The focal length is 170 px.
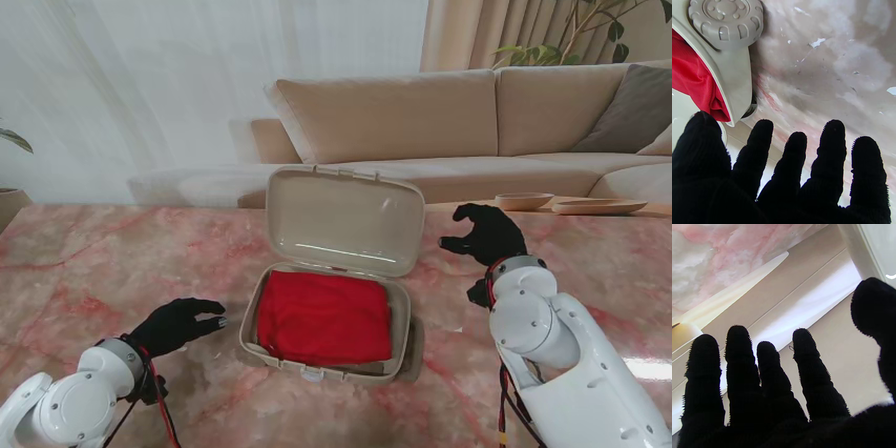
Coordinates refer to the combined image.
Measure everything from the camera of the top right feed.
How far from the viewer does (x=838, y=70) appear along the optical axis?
147 millimetres

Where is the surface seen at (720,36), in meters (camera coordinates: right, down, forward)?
(-0.046, -0.055, 0.119)

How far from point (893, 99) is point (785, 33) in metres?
0.100

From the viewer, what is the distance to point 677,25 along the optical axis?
0.356 feet

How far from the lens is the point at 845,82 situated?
153mm

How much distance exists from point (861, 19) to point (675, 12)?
125 mm

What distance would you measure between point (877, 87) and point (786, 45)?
82mm

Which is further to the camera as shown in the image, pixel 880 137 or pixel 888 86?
pixel 880 137

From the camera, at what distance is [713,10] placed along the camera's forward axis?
12.2 centimetres

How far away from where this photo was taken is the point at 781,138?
13.55 inches

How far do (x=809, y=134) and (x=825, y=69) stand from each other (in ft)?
0.411

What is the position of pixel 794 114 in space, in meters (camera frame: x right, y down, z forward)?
(0.013, 0.004, 0.242)

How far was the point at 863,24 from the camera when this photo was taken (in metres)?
0.112

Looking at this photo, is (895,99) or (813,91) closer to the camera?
(895,99)

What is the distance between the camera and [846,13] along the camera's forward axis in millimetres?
113

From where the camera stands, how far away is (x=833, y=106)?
0.183 metres

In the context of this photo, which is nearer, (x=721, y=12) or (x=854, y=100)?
(x=721, y=12)
